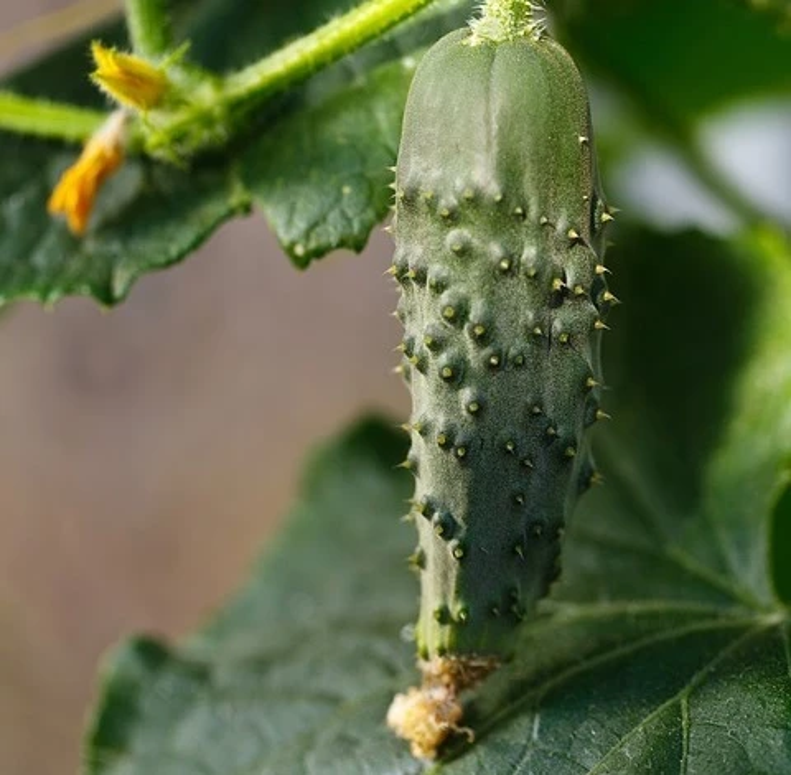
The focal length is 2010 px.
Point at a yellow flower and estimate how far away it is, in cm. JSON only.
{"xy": [89, 173], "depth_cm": 30.1}
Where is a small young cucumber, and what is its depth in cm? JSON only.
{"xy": [495, 327], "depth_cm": 24.6}
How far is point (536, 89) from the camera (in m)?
0.244
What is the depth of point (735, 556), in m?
0.319
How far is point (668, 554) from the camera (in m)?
0.329
